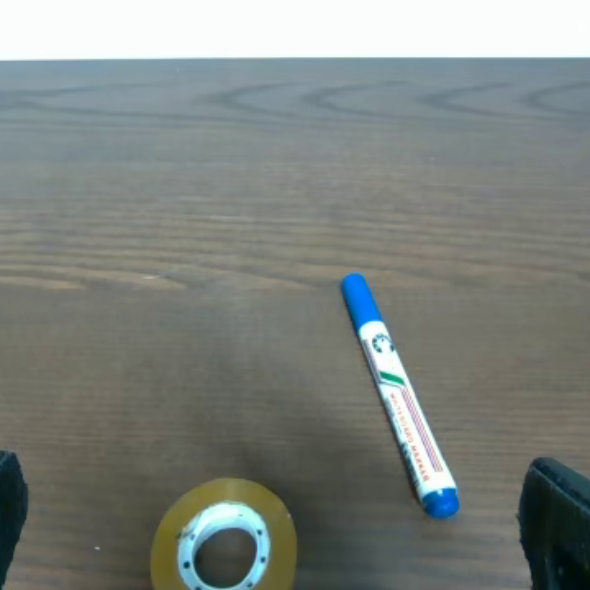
<question>I need to line up with the tape roll at <228, 502>. How far sideways? In m, please.</question>
<answer>left by 0.015 m</answer>
<question>Does pointing the jaws straight at the tape roll at <228, 502> require an upward or a downward shift in the gripper camera image?</question>
<answer>down</answer>
<question>which way to nudge the arm for the marker at <425, 464>, left or right</question>
<answer>right</answer>
<question>By how much should the gripper move forward to bring its tips level with the tape roll at <228, 502>? In m, please.</question>
<answer>about 0.086 m</answer>
